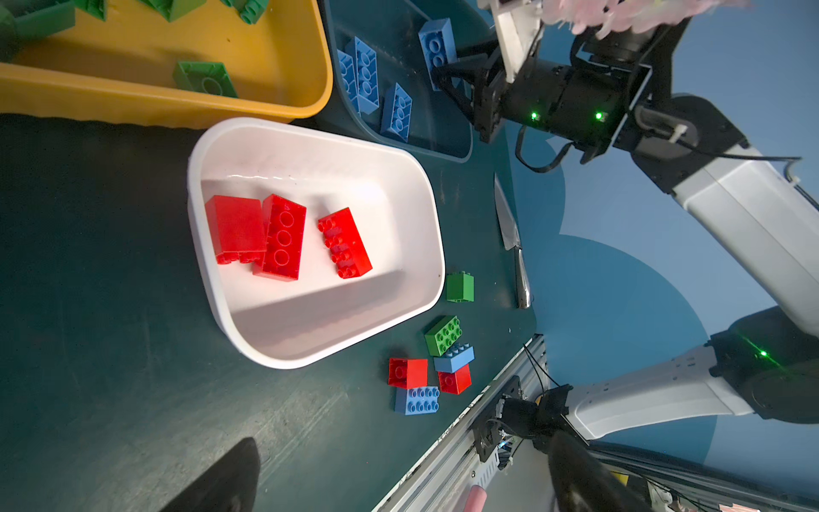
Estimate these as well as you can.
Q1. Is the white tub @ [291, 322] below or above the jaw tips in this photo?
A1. Above.

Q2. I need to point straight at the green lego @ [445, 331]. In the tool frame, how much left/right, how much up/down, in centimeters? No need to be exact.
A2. Right 6 cm; down 16 cm.

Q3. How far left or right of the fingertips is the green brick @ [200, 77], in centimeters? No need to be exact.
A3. Left 14 cm.

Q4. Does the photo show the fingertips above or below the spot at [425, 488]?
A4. Above.

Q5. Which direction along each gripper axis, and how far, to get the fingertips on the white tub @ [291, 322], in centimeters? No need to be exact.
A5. Left 10 cm; down 6 cm; forward 16 cm.

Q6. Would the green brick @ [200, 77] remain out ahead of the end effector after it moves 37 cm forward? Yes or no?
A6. No.

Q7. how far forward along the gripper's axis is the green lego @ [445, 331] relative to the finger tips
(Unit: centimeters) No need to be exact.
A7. 28 cm.

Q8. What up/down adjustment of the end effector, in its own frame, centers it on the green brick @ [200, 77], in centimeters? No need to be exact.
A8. Up 12 cm.

